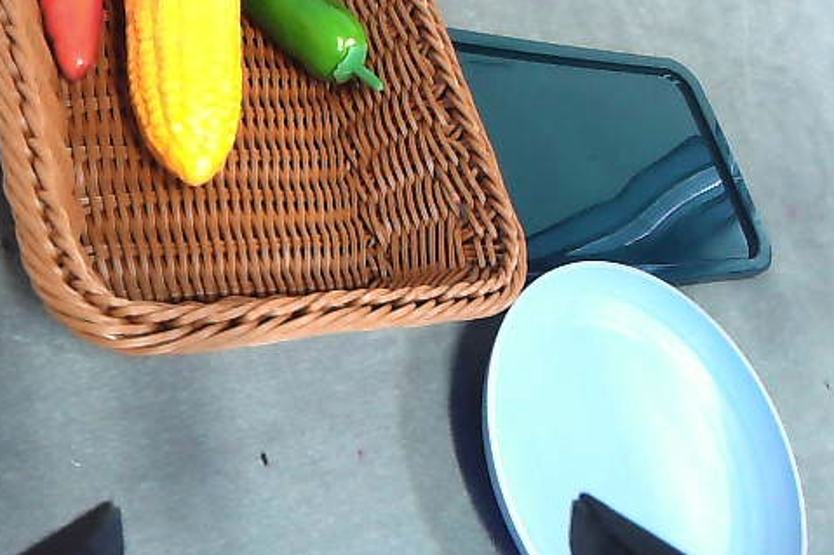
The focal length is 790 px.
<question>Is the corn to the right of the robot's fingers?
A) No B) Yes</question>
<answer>A) No</answer>
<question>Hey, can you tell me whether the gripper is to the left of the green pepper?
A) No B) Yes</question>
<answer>A) No</answer>
